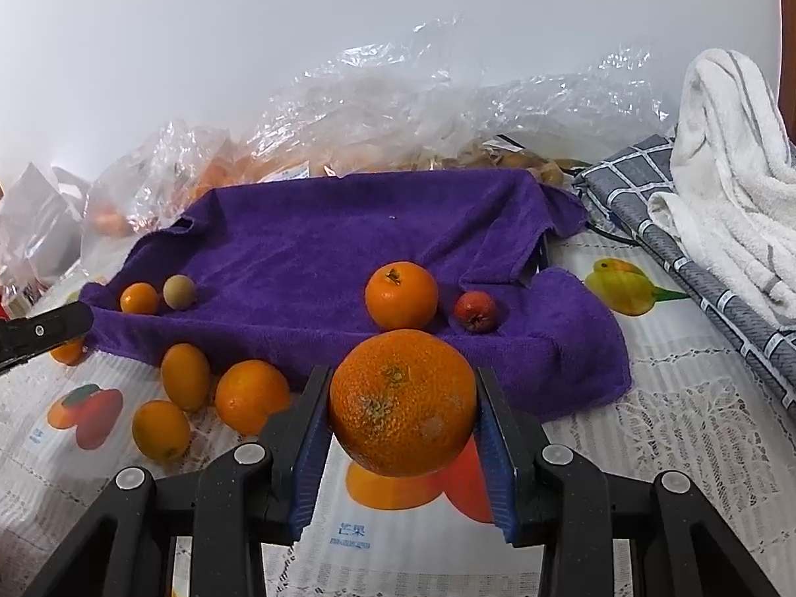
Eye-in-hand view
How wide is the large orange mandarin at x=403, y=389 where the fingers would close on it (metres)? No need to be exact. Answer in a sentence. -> Side to side, the width of the large orange mandarin at x=403, y=389 is about 0.04 metres.
